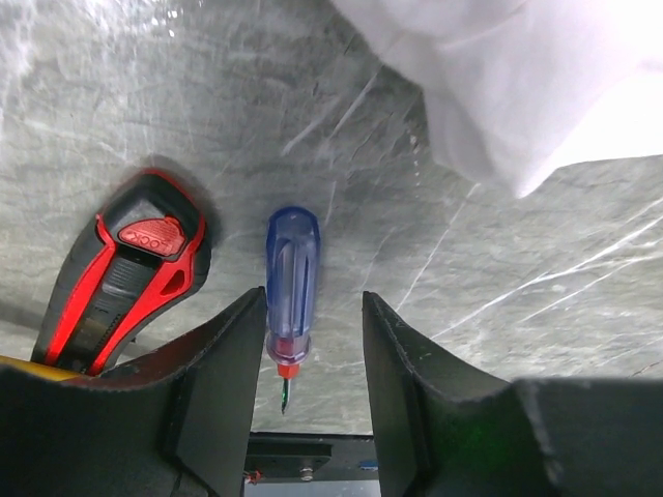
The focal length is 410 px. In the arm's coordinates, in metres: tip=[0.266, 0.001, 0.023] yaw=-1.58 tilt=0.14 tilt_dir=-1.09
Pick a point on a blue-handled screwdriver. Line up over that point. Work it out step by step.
Blue-handled screwdriver: at (293, 274)
Spot straight below the gripper: (312, 289)
Error right in the picture ≈ -0.007 m
Error up in the picture ≈ 0.010 m
Picture right, in the arm's axes = (cos(yaw), sin(yaw)) = (cos(-1.58), sin(-1.58)) = (-0.009, -1.000)
Picture up, in the arm's axes = (-sin(yaw), cos(yaw)) = (1.000, -0.009)
Move = error right × picture right + error up × picture up = -0.007 × (-0.009, -1.000) + 0.010 × (1.000, -0.009) = (0.010, 0.007) m
Goal = tip + move = (0.266, 0.001) + (0.010, 0.007) = (0.276, 0.008) m
Distance to move = √(0.010² + 0.007²) = 0.012 m
Already lined up (within 0.02 m)? 0.012 < 0.02, so yes
